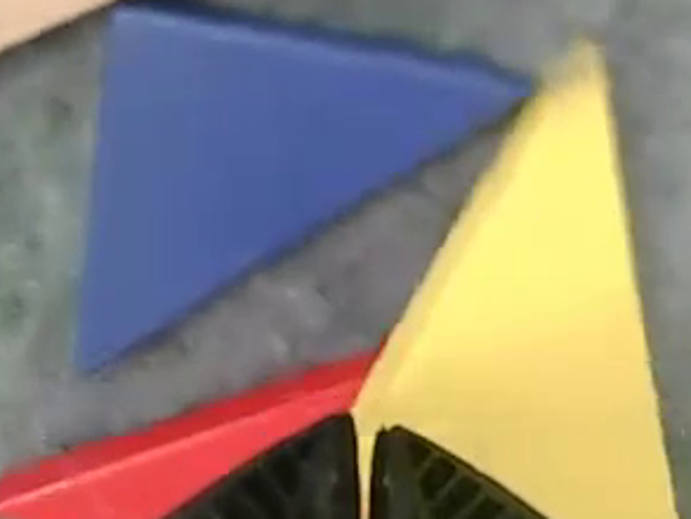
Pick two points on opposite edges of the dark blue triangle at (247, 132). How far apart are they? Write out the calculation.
True size ≈ 3.1 cm
Edges: (168, 7), (310, 232)
Size in pixels = √((310 − 168)² + (232 − 7)²) = 266 px
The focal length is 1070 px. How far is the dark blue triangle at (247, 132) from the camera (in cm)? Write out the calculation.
Depth = focal length × true size / size in pixels = 1070 × 3.1 / 266 = 12.5 cm
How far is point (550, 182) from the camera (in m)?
0.127
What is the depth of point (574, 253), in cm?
12.8
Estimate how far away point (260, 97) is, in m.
0.125
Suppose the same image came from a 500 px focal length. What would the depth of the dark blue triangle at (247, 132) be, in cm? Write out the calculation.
Depth = focal length × true size / size in pixels = 500 × 3.1 / 266 = 5.8 cm
